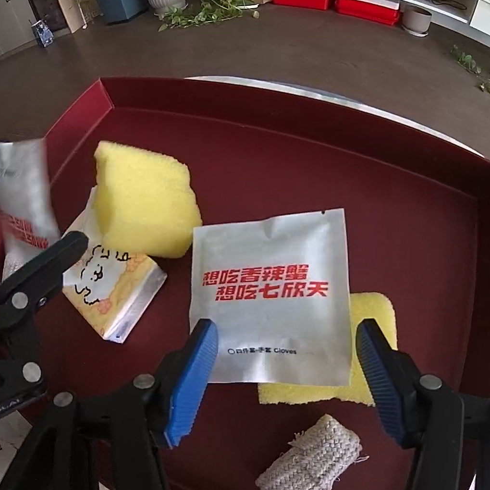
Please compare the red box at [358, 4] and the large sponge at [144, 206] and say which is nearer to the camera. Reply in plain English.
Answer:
The large sponge, it seems.
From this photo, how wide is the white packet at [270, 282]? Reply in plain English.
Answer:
Approximately 7.3 centimeters.
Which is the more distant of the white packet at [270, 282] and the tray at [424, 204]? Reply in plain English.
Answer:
It's the tray.
